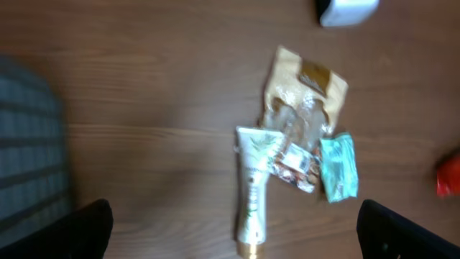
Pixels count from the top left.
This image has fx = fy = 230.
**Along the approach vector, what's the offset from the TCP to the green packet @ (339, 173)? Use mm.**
That'd be 277 mm.

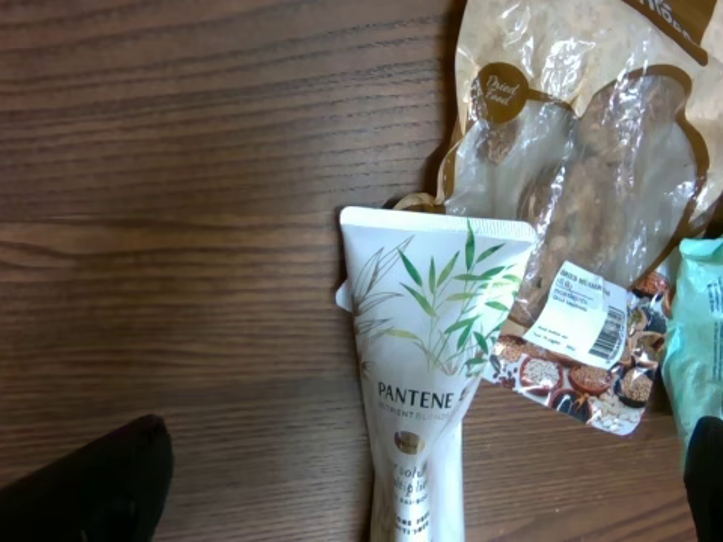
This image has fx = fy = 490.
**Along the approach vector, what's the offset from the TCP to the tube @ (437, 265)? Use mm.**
That'd be 110 mm.

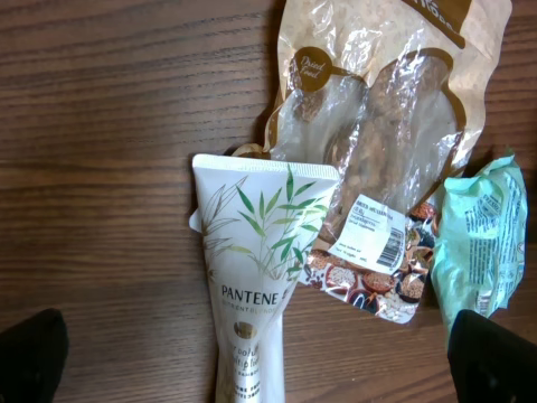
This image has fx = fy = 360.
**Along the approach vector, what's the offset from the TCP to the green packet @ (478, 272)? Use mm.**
That'd be 124 mm.

